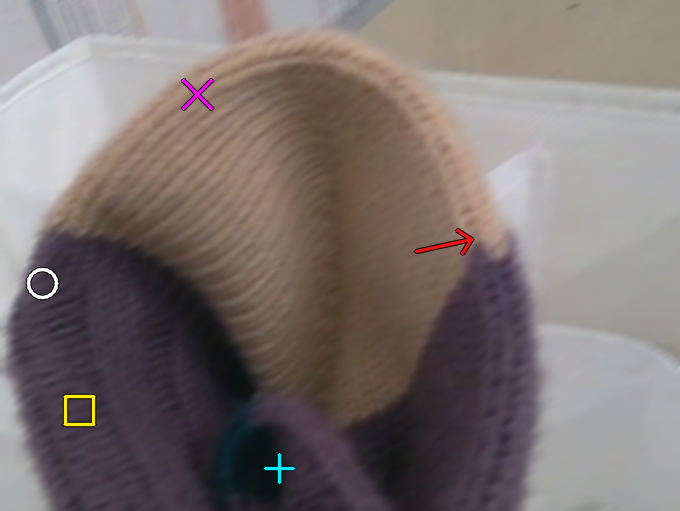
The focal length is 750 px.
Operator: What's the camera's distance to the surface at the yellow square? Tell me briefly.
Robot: About 6.5 centimeters.
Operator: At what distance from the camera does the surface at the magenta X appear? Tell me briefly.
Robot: Roughly 6.8 centimeters.
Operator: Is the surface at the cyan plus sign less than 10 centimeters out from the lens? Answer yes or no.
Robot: yes
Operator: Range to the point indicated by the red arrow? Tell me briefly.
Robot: The depth is 6.4 centimeters.
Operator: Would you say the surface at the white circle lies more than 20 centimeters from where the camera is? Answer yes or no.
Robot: no
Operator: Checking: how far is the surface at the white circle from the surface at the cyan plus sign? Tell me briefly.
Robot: Approximately 3.0 centimeters.
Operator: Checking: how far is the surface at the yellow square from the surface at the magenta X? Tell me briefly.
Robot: The distance is about 3.1 centimeters.
